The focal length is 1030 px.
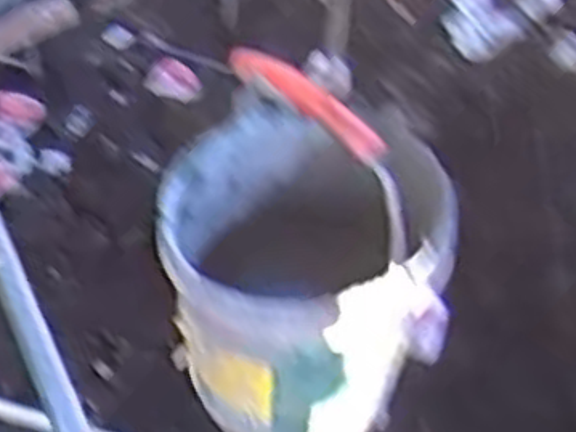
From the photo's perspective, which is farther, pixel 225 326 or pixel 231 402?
pixel 231 402

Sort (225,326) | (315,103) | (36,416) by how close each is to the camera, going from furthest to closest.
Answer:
(36,416), (225,326), (315,103)

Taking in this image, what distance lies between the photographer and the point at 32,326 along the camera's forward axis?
56.21 inches

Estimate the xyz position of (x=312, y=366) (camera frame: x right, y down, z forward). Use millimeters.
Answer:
(25, 158, 1086)

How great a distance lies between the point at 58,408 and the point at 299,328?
48.3cm

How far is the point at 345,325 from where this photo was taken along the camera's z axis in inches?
40.53

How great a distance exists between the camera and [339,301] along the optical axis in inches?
39.28

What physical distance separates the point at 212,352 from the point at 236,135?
23.9 cm

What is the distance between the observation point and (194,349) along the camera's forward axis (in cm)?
115.6

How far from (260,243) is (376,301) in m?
0.26

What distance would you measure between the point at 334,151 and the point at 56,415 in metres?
0.52

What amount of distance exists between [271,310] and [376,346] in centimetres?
16.0

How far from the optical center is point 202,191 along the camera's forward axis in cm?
117.6

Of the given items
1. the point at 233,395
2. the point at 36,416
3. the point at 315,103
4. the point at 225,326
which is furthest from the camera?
the point at 36,416

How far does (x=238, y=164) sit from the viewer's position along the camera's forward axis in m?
1.16

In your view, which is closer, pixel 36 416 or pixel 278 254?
pixel 278 254

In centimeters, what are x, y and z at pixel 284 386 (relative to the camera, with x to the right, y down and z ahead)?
(-0.4, 18.6, 113.4)

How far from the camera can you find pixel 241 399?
1.16m

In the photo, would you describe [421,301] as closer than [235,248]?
Yes

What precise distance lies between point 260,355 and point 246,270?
194 mm

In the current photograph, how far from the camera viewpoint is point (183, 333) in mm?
1153

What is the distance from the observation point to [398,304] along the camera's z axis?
104.1cm

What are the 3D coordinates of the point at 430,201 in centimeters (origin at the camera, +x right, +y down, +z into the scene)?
(15.3, -1.6, 112.3)
